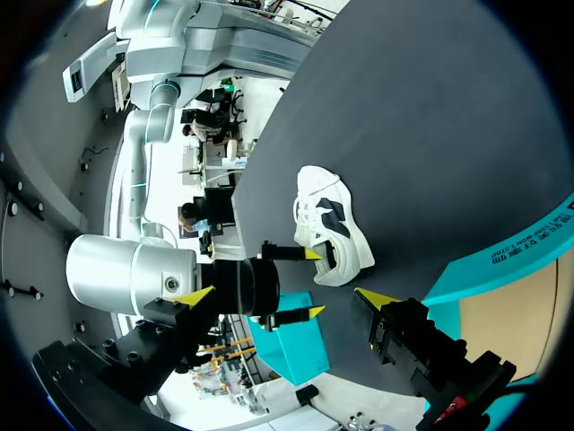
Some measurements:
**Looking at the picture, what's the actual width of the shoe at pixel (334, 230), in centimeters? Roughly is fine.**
I'd say 13cm.

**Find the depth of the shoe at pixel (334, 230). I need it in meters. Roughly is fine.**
I'd estimate 0.35m.

